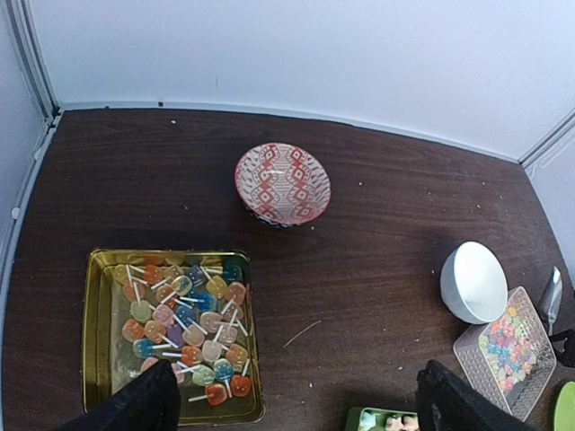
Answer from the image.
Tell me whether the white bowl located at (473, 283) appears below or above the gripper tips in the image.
above
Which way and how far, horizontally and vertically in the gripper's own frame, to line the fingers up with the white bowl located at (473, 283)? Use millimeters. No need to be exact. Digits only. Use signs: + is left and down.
[-273, 165]
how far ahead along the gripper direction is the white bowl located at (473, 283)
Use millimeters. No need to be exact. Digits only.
275
